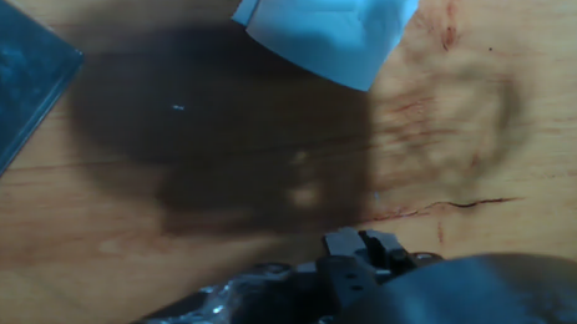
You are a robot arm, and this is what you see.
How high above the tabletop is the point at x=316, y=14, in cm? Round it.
8 centimetres
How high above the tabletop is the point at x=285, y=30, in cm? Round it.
7 centimetres
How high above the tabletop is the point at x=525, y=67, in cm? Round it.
0 centimetres
